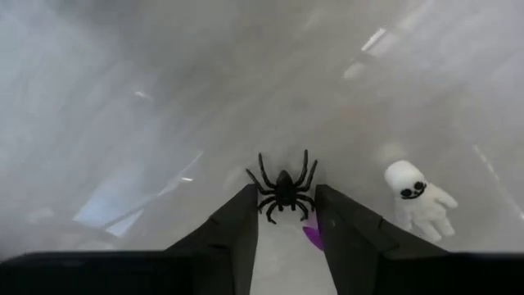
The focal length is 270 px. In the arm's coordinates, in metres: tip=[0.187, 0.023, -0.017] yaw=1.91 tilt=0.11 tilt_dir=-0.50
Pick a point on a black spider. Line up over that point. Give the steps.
Black spider: pixel (285, 190)
Where the gripper would land: (288, 196)
Error right in the image: about -0.002 m
Error up in the image: about 0.006 m
Image right, in the arm's axes = (cos(yaw), sin(yaw)) = (cos(1.91), sin(1.91)) = (-0.333, 0.943)
Image up, in the arm's axes = (-sin(yaw), cos(yaw)) = (-0.943, -0.333)
Move = error right * image right + error up * image up = -0.002 * (-0.333, 0.943) + 0.006 * (-0.943, -0.333) = (-0.005, -0.004) m
Goal = tip + move = (0.187, 0.023) + (-0.005, -0.004) = (0.182, 0.019) m
Distance to move = sqrt((-0.005)^2 + (-0.004)^2) = 0.006 m
Lined up before the move (within 0.02 m)? 0.006 < 0.02, so yes
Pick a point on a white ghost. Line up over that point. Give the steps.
White ghost: pixel (419, 197)
Where the gripper would land: (288, 196)
Error right in the image: about 0.045 m
Error up in the image: about 0.008 m
Image right, in the arm's axes = (cos(yaw), sin(yaw)) = (cos(1.91), sin(1.91)) = (-0.333, 0.943)
Image up, in the arm's axes = (-sin(yaw), cos(yaw)) = (-0.943, -0.333)
Move = error right * image right + error up * image up = 0.045 * (-0.333, 0.943) + 0.008 * (-0.943, -0.333) = (-0.023, 0.040) m
Goal = tip + move = (0.187, 0.023) + (-0.023, 0.040) = (0.164, 0.063) m
Distance to move = sqrt((-0.023)^2 + 0.040^2) = 0.046 m
Lined up before the move (within 0.02 m)? 0.046 >= 0.02, so no
